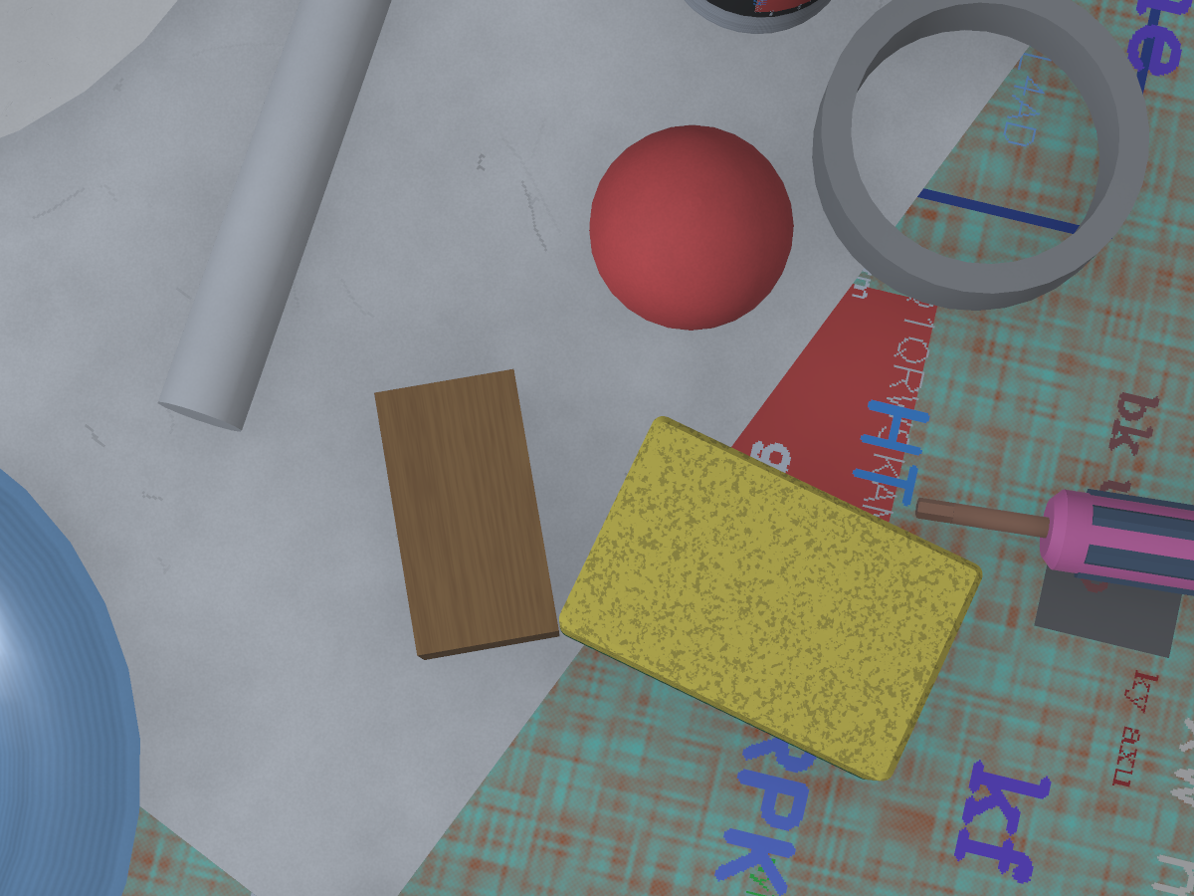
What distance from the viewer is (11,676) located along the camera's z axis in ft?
2.005

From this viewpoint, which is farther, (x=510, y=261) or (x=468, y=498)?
(x=510, y=261)

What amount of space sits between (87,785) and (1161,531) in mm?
304

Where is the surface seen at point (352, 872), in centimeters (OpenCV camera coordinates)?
(-6.8, 11.9, 61.4)

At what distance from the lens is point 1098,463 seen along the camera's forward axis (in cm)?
63.2

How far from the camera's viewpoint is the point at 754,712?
1.919 ft

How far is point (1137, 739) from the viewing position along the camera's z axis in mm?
622

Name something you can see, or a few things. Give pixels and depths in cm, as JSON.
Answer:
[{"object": "block", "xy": [466, 515], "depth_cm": 59.9}]

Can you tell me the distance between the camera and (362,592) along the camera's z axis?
625 mm

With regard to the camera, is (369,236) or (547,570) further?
(369,236)

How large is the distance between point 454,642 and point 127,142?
7.06 inches

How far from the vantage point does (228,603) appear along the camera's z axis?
624 mm

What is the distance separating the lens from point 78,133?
0.642m

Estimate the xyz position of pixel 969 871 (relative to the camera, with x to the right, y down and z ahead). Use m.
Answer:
(0.105, 0.119, 0.616)

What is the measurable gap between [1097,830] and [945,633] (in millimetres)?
81

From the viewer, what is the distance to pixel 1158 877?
61.6 cm

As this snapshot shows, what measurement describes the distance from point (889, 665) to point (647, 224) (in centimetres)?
13.4
